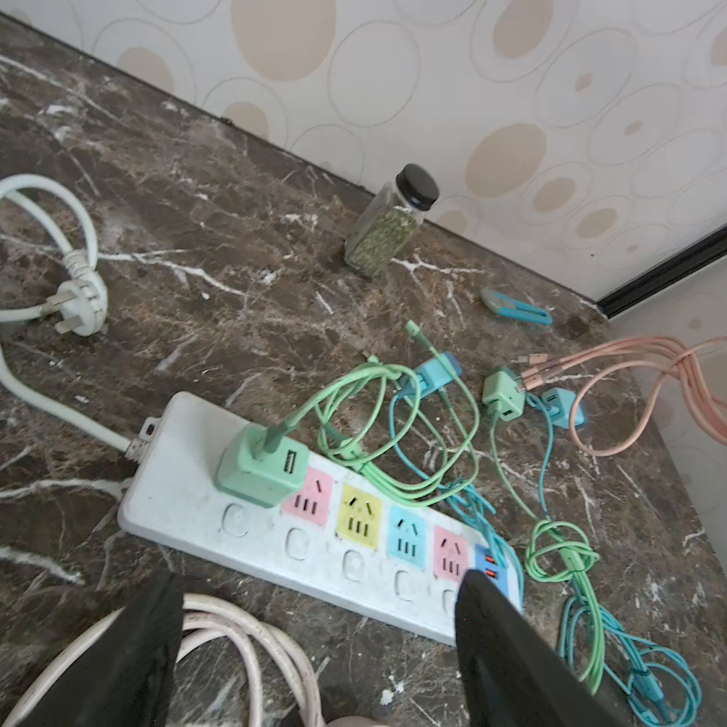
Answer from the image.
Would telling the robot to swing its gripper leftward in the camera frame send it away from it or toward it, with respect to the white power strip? Away from it
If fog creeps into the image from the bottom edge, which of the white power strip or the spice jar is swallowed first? The white power strip
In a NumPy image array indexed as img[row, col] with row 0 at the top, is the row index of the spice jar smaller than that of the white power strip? Yes
